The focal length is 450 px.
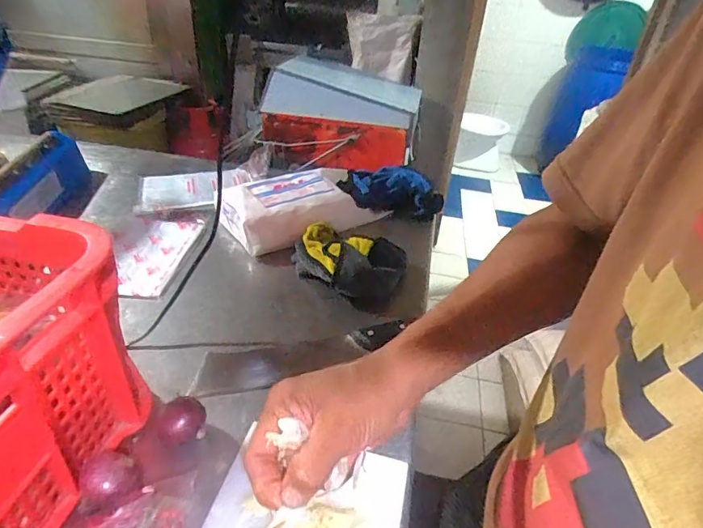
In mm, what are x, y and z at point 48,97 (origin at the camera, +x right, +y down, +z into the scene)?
(-1296, -710, 1920)

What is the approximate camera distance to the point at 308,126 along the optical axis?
1459 mm

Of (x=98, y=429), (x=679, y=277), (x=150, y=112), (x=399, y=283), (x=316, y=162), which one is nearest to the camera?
(x=679, y=277)

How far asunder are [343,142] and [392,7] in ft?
2.844

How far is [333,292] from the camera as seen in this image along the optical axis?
60.6cm

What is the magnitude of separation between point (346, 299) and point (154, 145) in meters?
1.850

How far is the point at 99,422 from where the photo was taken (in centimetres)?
39.1

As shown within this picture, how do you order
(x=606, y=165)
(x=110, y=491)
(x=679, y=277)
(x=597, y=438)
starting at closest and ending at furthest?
(x=679, y=277)
(x=597, y=438)
(x=606, y=165)
(x=110, y=491)

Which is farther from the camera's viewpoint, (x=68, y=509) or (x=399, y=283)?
(x=399, y=283)

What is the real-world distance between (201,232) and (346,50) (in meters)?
1.894

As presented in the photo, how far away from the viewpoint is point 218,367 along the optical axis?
48.8 centimetres

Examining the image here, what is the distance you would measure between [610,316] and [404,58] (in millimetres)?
1570

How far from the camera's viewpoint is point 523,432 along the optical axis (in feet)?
1.070

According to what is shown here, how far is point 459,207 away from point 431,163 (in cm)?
84.0

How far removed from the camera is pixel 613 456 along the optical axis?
0.237 metres

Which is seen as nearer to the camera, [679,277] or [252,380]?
[679,277]

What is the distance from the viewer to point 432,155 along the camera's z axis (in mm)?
1843

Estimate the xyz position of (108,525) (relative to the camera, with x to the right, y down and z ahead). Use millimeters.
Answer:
(-167, 179, 309)

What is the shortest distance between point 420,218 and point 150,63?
1.964 metres

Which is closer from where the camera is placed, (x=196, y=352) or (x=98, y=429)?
(x=98, y=429)

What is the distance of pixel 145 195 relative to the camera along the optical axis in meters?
0.795

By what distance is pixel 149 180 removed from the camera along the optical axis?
84.6 centimetres

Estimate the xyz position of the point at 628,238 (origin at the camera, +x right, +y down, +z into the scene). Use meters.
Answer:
(0.166, -0.015, 0.271)
